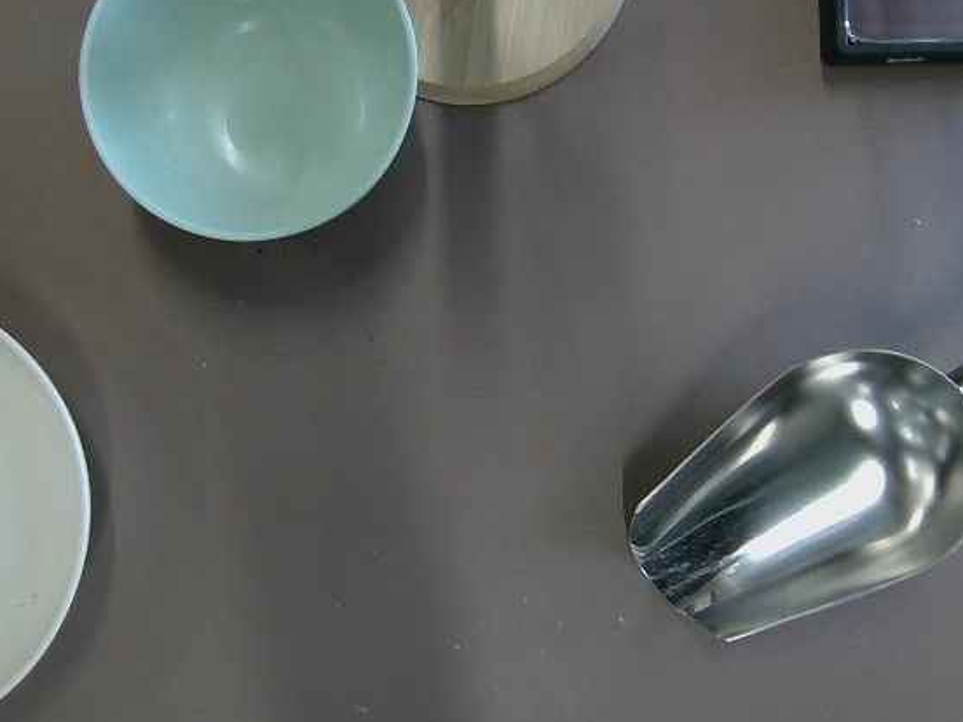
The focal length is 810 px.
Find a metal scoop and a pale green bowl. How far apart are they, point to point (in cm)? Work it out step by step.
Metal scoop: pixel (845, 480), depth: about 34.1 cm
Pale green bowl: pixel (248, 58), depth: about 36.3 cm
Difference in the image plane: about 31.8 cm
Depth difference = 36.3 - 34.1 = 2.2 cm
Total distance = sqrt(difference in the image plane^2 + depth difference^2) = sqrt(31.8^2 + 2.2^2) = 31.9 cm
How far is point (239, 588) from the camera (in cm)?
36.8
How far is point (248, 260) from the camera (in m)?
0.37
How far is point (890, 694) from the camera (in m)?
0.36
